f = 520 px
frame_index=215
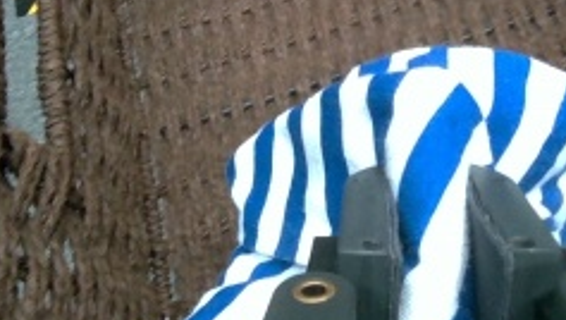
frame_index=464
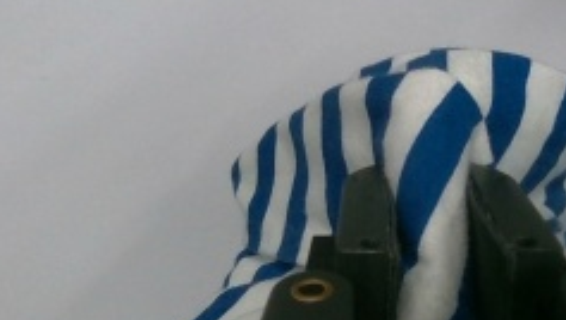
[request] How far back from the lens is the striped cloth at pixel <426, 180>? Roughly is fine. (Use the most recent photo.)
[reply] 87 mm
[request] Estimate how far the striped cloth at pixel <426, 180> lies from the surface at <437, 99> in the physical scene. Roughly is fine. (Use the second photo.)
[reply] 16 mm
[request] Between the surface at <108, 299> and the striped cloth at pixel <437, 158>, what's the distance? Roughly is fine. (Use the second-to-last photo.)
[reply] 125 mm
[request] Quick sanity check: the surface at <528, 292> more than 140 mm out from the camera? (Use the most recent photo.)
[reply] no
